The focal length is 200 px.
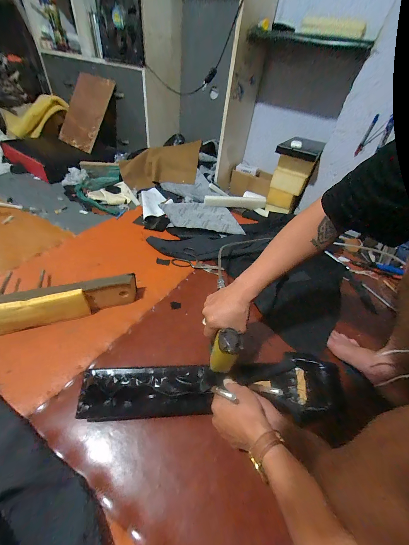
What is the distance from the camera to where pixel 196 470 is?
37.7cm

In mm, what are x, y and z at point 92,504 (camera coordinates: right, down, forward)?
(-189, 390, 344)

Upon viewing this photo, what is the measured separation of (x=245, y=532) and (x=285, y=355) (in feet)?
0.992

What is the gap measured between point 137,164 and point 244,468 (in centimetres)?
128.5

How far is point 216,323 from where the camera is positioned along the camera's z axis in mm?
403

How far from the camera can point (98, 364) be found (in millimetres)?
490

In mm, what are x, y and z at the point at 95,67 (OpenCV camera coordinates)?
(-646, -1212, 1209)

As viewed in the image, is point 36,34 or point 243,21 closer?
point 243,21

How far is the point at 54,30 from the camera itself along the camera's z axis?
1.130 meters

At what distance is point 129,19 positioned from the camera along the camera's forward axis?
3.357 feet

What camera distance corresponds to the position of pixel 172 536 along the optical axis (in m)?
0.330

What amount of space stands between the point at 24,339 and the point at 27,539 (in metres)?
0.364

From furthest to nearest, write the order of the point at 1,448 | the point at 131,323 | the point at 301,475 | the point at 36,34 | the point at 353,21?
the point at 36,34, the point at 353,21, the point at 131,323, the point at 1,448, the point at 301,475

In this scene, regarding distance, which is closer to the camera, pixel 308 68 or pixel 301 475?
pixel 301 475

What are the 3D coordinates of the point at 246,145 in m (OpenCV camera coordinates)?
(0.255, -0.772, 1.239)

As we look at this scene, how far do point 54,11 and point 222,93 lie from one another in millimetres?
924

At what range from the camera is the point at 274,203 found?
3.480 feet

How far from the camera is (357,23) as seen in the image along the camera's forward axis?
2.353 feet

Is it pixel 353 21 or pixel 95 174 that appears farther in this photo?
pixel 95 174

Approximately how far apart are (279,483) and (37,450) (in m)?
0.432

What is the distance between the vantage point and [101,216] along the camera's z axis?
0.924 meters

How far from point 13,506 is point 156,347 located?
32.3 centimetres

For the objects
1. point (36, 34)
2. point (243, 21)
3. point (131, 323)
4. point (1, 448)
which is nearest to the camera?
point (1, 448)
